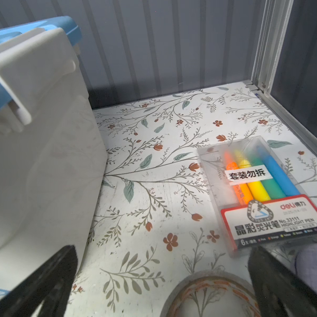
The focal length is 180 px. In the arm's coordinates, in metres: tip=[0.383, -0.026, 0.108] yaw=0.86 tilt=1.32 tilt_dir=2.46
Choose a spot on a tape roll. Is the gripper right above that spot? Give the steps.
Tape roll: pixel (209, 296)
Going straight down, the gripper lands at: (172, 294)
Error right in the image ≈ 0.031 m
Error up in the image ≈ 0.003 m
Image right, in the arm's axes = (cos(yaw), sin(yaw)) = (cos(0.86), sin(0.86)) = (0.652, 0.758)
Image up, in the arm's axes = (-sin(yaw), cos(yaw)) = (-0.758, 0.652)
Move = error right · image right + error up · image up = 0.031 · (0.652, 0.758) + 0.003 · (-0.758, 0.652) = (0.018, 0.025) m
New position = tip + move = (0.383, -0.026) + (0.018, 0.025) = (0.401, -0.001) m
Distance to move = √(0.018² + 0.025²) = 0.031 m
Lined up (within 0.02 m)? 0.031 ≥ 0.02, so no
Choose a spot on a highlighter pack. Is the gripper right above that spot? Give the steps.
Highlighter pack: pixel (267, 189)
Going straight down, the gripper lands at: (172, 294)
Error right in the image ≈ 0.111 m
Error up in the image ≈ 0.087 m
Image right, in the arm's axes = (cos(yaw), sin(yaw)) = (cos(0.86), sin(0.86)) = (0.652, 0.758)
Image up, in the arm's axes = (-sin(yaw), cos(yaw)) = (-0.758, 0.652)
Move = error right · image right + error up · image up = 0.111 · (0.652, 0.758) + 0.087 · (-0.758, 0.652) = (0.006, 0.141) m
New position = tip + move = (0.383, -0.026) + (0.006, 0.141) = (0.389, 0.115) m
Distance to move = √(0.006² + 0.141²) = 0.141 m
Lined up (within 0.02 m)? 0.141 ≥ 0.02, so no
